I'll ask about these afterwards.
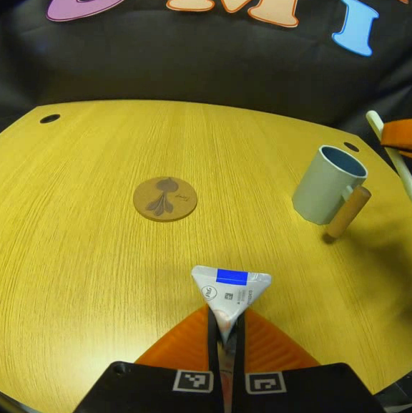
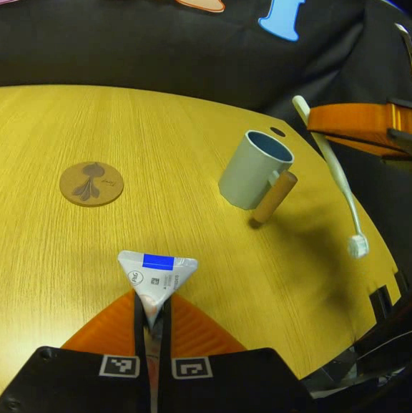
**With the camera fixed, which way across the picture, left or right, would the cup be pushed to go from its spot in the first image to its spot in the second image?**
Left.

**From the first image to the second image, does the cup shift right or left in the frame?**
Left.

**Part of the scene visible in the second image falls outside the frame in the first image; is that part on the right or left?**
Right.

